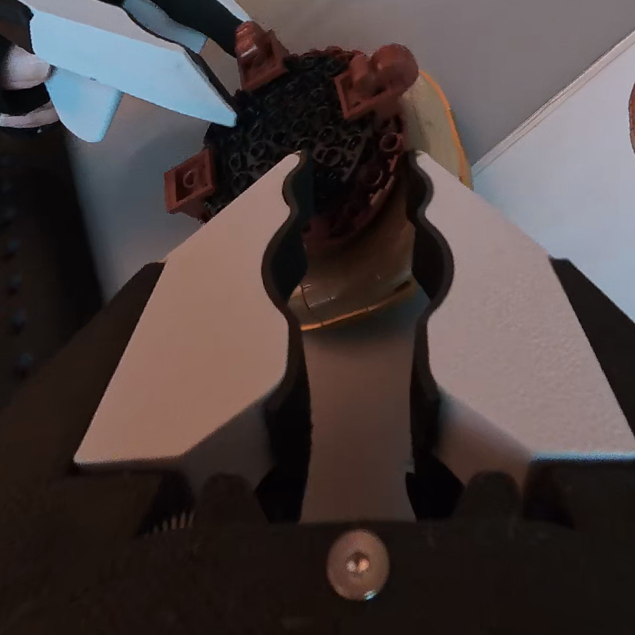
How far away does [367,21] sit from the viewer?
0.21 m

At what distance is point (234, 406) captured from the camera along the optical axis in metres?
0.07

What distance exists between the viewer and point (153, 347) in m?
0.08

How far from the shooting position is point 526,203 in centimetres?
15.8

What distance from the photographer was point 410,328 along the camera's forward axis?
0.17 metres

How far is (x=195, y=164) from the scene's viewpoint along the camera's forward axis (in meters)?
0.17

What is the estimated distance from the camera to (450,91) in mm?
180

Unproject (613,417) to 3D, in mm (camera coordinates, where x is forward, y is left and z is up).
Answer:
(69, -39, -12)

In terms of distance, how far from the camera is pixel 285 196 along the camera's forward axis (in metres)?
0.11

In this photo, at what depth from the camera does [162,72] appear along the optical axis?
157mm
